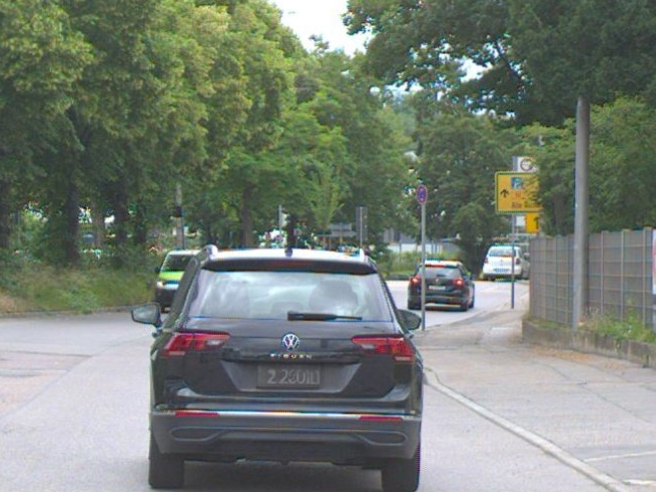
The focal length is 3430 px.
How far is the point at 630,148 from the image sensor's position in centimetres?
5547

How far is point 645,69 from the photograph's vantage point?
163 feet

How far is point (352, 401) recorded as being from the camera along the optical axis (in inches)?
852

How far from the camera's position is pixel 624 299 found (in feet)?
169

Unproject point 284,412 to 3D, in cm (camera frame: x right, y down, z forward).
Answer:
(-27, 104, 2157)

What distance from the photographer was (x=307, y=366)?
849 inches

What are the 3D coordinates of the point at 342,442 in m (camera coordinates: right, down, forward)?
(0.09, 1.23, 21.58)

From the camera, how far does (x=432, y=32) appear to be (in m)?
64.0

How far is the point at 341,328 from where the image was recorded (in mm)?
21627

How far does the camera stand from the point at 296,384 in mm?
21761

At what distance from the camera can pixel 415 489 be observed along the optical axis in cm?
2342
